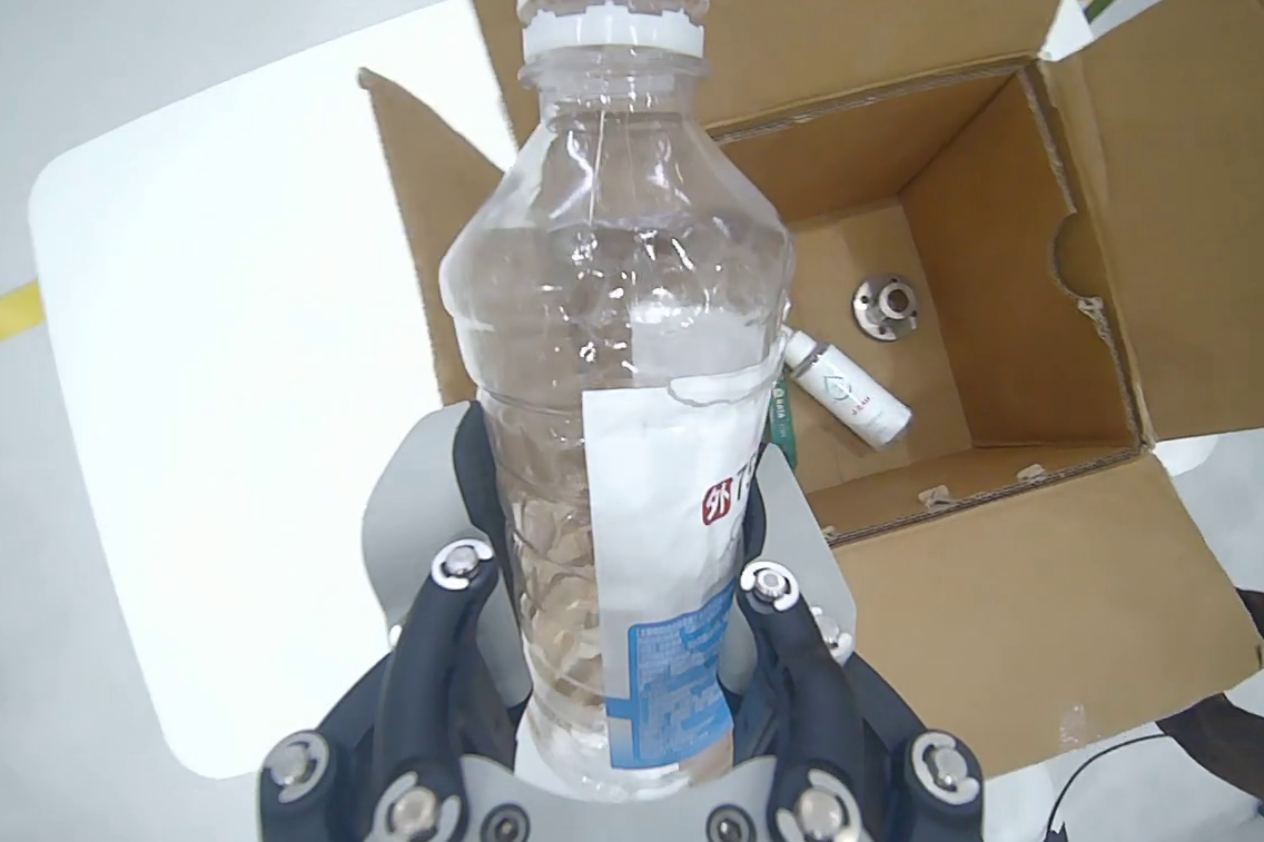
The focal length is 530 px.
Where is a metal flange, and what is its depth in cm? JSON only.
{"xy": [887, 305], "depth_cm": 42.7}
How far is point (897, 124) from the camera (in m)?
0.32
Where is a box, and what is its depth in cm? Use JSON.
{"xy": [1044, 400], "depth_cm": 33.9}
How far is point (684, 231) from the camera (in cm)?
8.2
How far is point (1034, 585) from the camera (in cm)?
25.8
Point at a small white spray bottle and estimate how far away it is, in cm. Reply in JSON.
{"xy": [849, 400], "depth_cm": 41.6}
